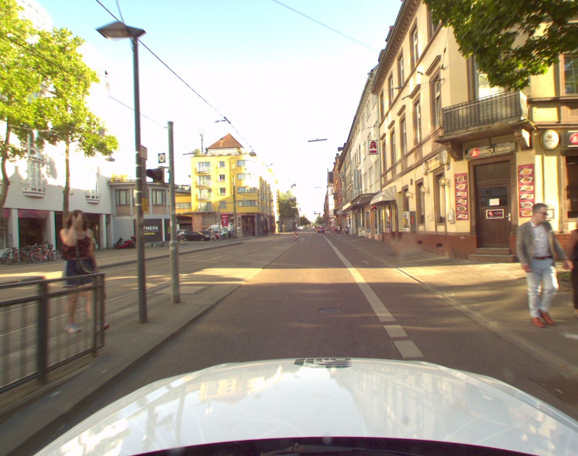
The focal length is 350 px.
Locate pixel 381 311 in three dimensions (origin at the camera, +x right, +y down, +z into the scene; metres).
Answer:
(1.67, 1.46, 6.02)

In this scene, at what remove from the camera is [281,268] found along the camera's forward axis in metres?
12.9

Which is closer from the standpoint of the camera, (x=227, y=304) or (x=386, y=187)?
(x=227, y=304)

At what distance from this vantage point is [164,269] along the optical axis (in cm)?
1537

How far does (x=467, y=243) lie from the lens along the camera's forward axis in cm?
1177

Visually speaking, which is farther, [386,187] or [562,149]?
[386,187]

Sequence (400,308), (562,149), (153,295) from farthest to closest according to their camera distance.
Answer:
(562,149) > (153,295) > (400,308)

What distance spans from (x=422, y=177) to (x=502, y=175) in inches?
196

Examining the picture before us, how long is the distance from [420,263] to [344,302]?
6405mm

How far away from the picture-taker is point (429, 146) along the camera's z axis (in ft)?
48.1

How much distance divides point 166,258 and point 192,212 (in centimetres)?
5327

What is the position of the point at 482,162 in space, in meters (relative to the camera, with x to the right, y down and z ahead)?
(6.67, -2.22, 11.33)

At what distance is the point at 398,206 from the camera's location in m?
21.1

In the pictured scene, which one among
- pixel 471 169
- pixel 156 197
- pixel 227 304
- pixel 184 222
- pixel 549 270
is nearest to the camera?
pixel 549 270

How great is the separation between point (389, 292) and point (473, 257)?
17.8 ft

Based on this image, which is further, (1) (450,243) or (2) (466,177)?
(1) (450,243)

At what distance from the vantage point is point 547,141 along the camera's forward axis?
997cm

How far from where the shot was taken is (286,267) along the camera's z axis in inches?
522

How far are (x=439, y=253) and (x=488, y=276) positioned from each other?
208 inches

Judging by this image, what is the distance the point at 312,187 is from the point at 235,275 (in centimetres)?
5024

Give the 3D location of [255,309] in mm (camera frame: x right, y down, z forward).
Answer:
(-589, 1513, 6607)

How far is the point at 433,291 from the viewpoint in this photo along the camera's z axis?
7.52 metres

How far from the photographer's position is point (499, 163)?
1107 cm
